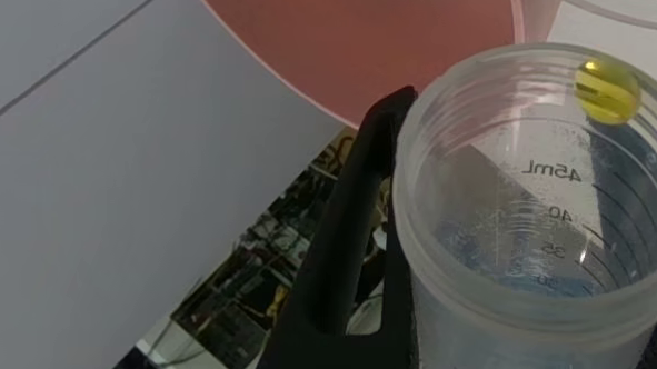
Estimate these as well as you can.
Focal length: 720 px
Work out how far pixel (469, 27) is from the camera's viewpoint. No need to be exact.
23 centimeters
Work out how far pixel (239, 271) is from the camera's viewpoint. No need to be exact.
277 centimeters
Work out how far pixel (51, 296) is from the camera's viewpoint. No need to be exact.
50 centimeters
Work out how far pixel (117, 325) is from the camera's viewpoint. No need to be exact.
61 centimeters
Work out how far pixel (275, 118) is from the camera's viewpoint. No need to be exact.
62 centimeters
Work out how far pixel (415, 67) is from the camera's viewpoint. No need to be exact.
24 centimeters
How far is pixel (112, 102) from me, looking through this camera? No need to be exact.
43 centimeters
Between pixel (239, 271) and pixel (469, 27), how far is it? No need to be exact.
259 centimeters
